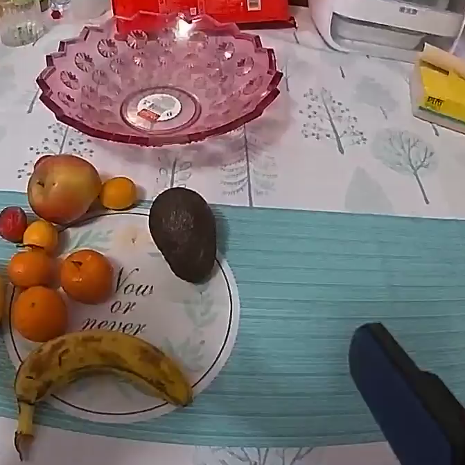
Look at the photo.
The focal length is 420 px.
If the dark avocado is handed over to where the spotted banana sits, which way does it travel in the image, right or left?
Answer:
left
If this photo were rotated 90 degrees clockwise, would the dark avocado end up below or above the apple?
Answer:
below
In a horizontally flipped print of this photo, which half, right or left, should you tell a friend to check for the spotted banana?
Answer:
right
If this photo were cropped to just its left half, would most of the apple survive the crop?
Answer:
yes
